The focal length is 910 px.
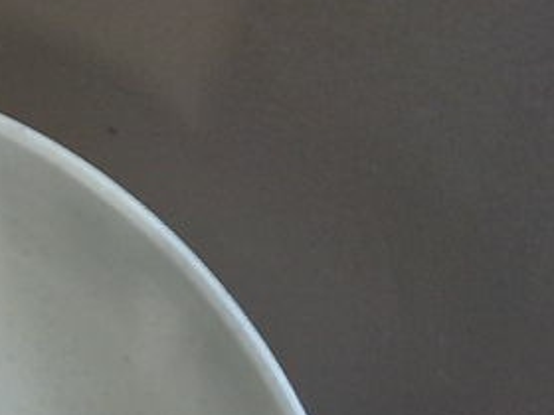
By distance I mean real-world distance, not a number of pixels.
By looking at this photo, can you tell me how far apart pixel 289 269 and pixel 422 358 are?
0.029 m

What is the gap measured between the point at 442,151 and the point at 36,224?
7.6 centimetres

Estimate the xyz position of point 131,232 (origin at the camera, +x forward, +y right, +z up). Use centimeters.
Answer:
(15.8, -2.5, -0.4)

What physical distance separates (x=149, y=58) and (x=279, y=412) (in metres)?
0.068

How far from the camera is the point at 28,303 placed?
173 millimetres

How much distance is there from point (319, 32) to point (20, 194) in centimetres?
6.3

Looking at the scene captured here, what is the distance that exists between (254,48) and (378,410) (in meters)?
0.070

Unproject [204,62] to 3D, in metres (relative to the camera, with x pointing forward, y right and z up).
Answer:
(0.168, -0.013, 0.027)

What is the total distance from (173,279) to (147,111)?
0.034m

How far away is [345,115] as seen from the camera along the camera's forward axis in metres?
0.167

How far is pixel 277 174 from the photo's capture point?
0.169m

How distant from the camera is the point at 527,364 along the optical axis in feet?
0.550

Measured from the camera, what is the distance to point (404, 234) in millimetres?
168

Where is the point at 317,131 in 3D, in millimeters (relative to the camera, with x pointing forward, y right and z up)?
(167, 7, 14)

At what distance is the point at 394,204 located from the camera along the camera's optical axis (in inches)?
6.58

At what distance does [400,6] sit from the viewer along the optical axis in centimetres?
16.4

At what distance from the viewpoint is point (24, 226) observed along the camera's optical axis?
17.0 cm

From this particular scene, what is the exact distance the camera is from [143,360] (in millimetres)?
170
